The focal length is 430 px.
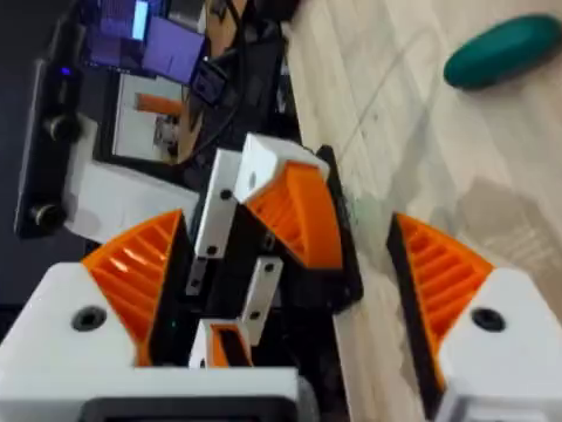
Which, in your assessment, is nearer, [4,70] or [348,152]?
[348,152]

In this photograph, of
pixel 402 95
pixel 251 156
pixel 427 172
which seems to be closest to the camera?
pixel 251 156

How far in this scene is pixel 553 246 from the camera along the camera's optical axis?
26.2 cm

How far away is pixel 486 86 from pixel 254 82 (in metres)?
0.520

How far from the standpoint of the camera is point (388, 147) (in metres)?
0.424

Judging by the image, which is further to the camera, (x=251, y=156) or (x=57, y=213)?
(x=57, y=213)

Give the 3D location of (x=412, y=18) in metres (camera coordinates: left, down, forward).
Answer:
(-0.125, -0.184, 0.406)

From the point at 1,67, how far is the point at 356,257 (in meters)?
2.142

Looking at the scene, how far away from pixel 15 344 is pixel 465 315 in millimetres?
117

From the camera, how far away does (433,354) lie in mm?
112

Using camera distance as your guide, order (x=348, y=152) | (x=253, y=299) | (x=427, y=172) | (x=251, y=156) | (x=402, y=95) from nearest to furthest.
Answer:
(x=251, y=156) < (x=253, y=299) < (x=427, y=172) < (x=402, y=95) < (x=348, y=152)

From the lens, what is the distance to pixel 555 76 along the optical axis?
0.269 metres

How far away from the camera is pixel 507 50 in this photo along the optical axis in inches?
10.80

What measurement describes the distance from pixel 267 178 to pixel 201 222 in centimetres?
7.7

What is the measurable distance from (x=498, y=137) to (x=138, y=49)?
1.705 meters

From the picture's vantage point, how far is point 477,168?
1.054 ft

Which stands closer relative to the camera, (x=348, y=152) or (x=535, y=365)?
(x=535, y=365)

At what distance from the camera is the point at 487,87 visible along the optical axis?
0.318 m

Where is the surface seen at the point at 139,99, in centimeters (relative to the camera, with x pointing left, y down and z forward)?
(62.5, -49.6, 189.0)

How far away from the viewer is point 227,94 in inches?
34.35

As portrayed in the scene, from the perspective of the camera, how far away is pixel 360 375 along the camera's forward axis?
0.434m

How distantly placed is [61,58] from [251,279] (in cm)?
19.5

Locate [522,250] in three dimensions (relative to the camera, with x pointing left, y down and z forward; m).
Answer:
(-0.158, 0.026, 0.281)
